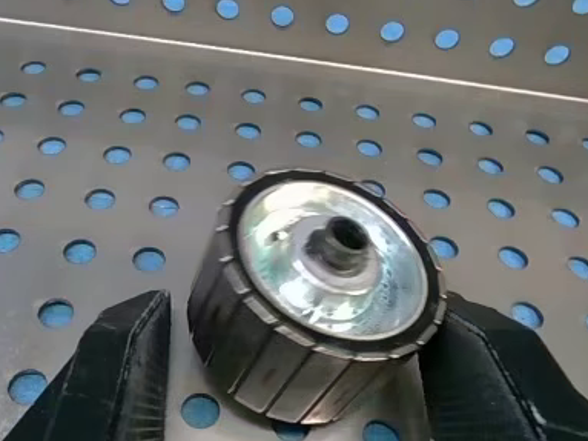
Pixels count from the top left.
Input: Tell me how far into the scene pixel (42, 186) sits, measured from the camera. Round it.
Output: Depth: 12 cm.
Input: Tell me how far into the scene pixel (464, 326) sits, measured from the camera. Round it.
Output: Depth: 9 cm.
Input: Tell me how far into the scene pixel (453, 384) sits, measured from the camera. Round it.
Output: Depth: 9 cm.
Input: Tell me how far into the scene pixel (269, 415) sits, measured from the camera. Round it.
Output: Depth: 10 cm.
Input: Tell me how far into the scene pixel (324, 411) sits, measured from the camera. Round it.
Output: Depth: 10 cm.
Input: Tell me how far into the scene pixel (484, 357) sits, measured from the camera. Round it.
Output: Depth: 8 cm.
